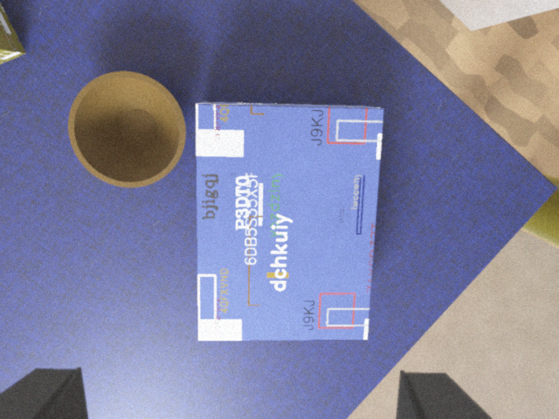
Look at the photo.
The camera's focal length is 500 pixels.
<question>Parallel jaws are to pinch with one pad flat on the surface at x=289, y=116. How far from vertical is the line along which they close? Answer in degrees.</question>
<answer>0°</answer>
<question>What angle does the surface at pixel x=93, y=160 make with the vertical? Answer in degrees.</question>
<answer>23°</answer>
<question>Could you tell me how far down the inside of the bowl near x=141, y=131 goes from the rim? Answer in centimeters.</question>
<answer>4.5 centimetres</answer>
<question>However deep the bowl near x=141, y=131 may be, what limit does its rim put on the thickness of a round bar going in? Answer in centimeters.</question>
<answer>9.0 centimetres</answer>
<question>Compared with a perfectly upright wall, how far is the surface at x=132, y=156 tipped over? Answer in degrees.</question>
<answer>37°</answer>
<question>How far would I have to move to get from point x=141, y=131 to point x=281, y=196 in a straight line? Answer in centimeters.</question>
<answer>15.7 centimetres</answer>
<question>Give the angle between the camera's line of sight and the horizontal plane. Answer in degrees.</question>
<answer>76°</answer>
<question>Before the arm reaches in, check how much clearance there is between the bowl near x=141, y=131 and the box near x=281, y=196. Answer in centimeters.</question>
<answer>1.1 centimetres</answer>
